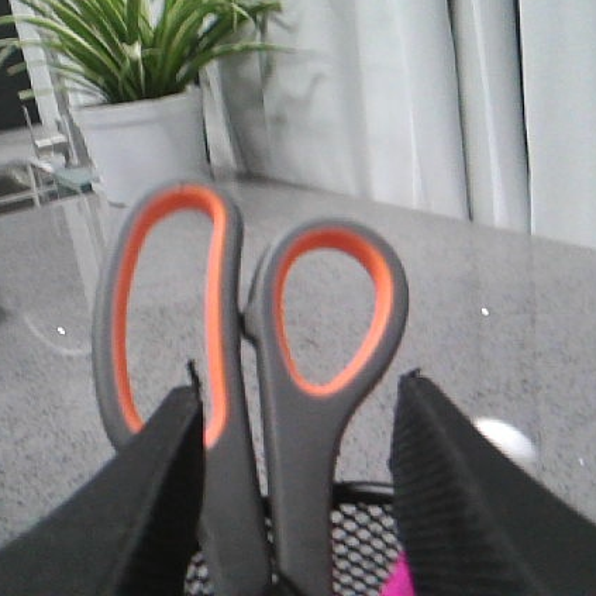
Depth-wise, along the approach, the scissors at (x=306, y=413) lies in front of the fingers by 0.022 metres.
